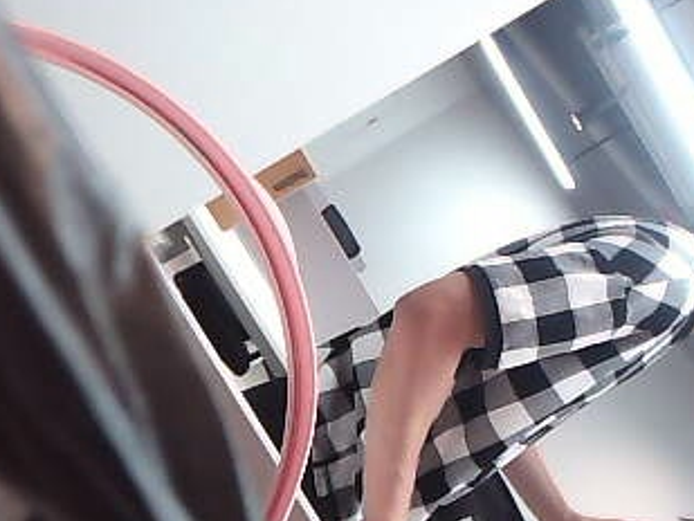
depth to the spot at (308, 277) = 386.4 cm
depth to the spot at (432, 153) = 627.5 cm
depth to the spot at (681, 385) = 558.7 cm
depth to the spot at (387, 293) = 567.3 cm
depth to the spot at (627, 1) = 404.1 cm
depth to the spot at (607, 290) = 120.1 cm
